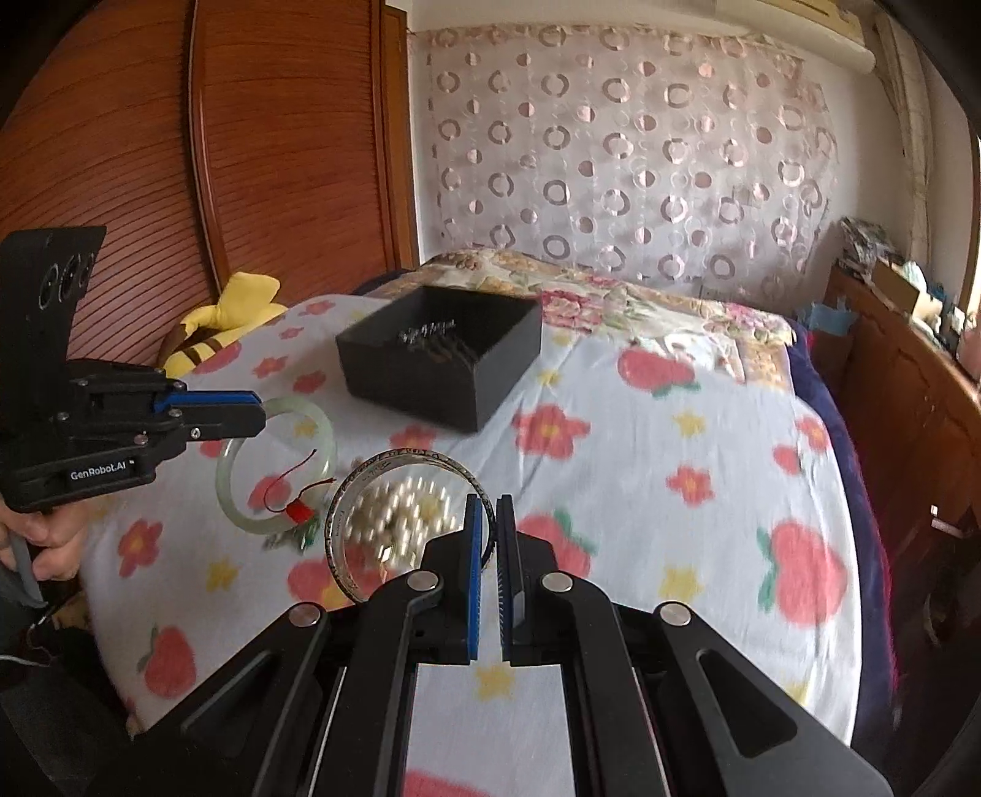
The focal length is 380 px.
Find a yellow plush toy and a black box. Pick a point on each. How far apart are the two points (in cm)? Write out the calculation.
Yellow plush toy: pixel (243, 308), depth ~ 64.5 cm
Black box: pixel (458, 394), depth ~ 25.0 cm
Gap in the image plane ~ 53.2 cm
Depth gap = 64.5 - 25.0 = 39.5 cm
Distance = sqrt(gap in the image plane**2 + depth gap**2) = sqrt(53.2**2 + 39.5**2) = 66.3 cm
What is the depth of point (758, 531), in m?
0.188
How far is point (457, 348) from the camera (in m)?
0.343
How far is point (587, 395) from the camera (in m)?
0.304
